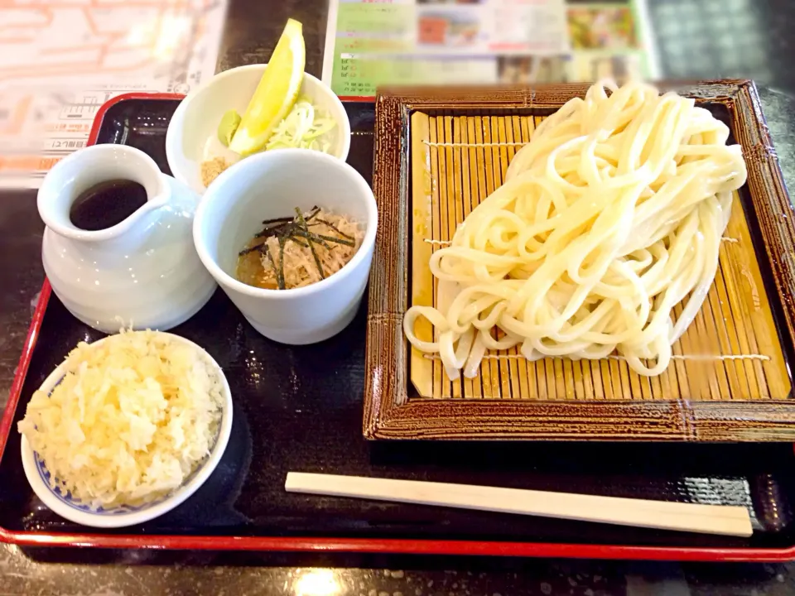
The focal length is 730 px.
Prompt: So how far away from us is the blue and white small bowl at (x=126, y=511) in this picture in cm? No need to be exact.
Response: 30 cm

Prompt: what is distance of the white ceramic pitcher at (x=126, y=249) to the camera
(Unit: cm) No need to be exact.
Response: 32 cm

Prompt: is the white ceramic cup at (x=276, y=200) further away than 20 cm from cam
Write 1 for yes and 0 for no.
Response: 1

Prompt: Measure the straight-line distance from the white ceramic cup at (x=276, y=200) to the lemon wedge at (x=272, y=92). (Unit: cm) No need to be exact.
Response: 9 cm

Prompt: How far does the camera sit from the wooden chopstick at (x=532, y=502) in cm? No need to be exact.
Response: 32 cm

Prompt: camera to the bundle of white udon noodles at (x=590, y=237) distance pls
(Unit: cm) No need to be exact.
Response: 33 cm

